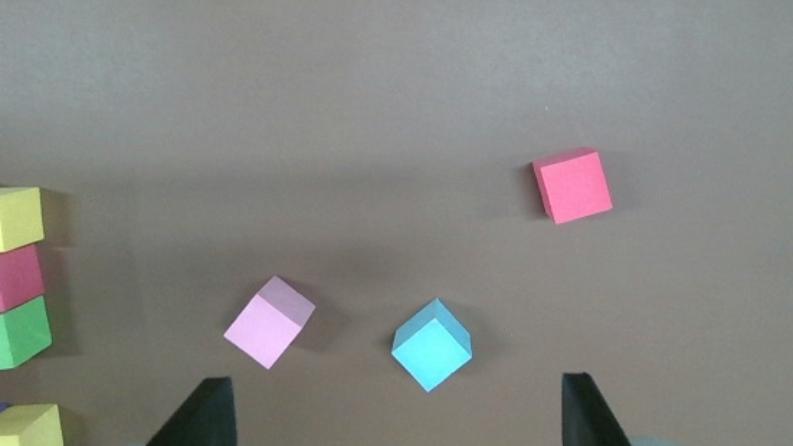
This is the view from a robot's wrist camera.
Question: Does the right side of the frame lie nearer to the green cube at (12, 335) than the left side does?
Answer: No

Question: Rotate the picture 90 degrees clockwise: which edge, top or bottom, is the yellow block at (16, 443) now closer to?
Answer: Top

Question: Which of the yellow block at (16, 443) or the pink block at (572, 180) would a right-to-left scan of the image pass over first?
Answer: The pink block

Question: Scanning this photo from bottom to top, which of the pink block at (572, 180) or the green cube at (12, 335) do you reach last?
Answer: The pink block

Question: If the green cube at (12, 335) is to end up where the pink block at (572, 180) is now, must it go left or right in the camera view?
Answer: Right

